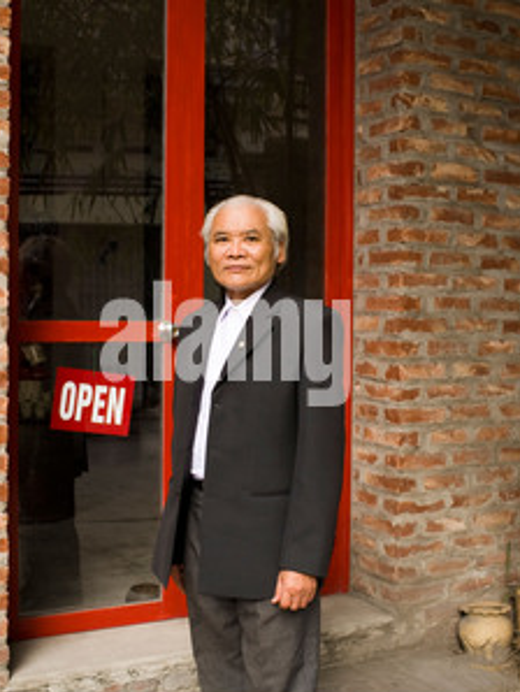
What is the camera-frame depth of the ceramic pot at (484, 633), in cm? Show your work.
Opposite edges: (486, 600), (486, 659)
Actual size parallel to the image plane ~ 24.2 cm
Size in the image = 659 - 600 = 59 px
Focal length ~ 890 px
Depth = focal length * actual size / size in the image = 890 * 24.2 / 59 = 365.1 cm
